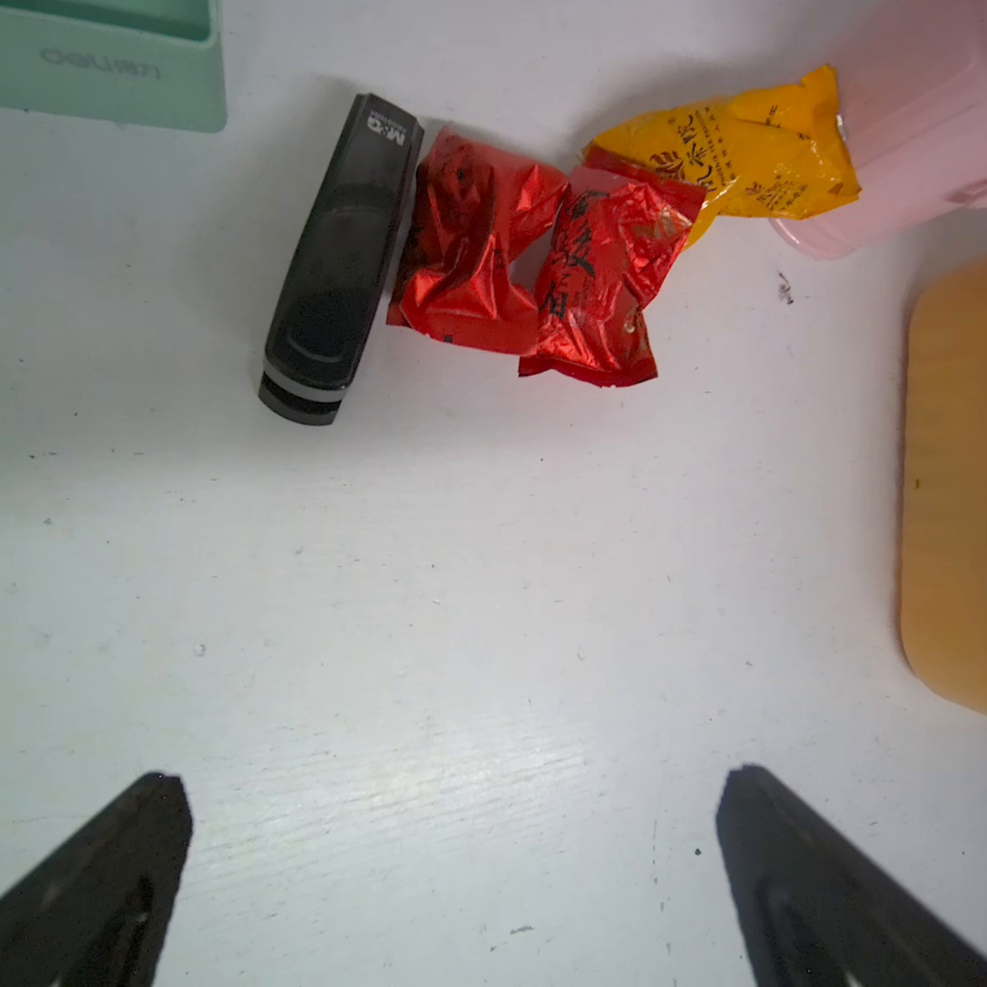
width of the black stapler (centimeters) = 2.9
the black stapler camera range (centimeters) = 17.8
